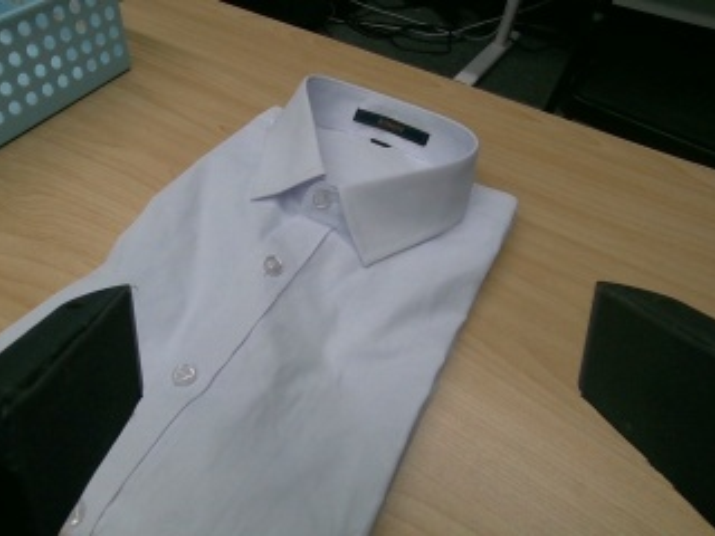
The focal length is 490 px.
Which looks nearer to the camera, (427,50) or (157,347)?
(157,347)

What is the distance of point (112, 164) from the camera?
1.117 feet

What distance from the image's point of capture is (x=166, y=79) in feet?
1.369

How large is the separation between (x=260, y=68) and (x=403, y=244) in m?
0.254

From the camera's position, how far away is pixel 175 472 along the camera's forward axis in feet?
0.637

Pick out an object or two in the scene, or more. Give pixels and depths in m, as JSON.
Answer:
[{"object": "shirt", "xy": [287, 336], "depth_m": 0.245}]

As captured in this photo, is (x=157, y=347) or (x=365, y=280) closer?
(x=157, y=347)

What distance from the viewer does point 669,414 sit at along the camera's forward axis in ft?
0.253

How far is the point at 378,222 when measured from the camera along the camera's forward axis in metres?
0.292

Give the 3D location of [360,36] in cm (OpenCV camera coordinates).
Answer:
(0.9, -90.3, 189.9)

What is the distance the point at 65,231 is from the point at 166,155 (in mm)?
95

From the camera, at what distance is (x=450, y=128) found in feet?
1.138

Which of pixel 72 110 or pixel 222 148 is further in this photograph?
pixel 72 110

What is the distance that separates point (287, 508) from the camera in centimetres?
19.6

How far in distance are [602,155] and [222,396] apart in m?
0.356

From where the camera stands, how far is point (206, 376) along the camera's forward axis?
0.223 metres

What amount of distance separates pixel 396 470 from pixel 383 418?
0.023m

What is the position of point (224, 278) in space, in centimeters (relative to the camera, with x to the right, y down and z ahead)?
(-7.3, 0.6, 26.2)
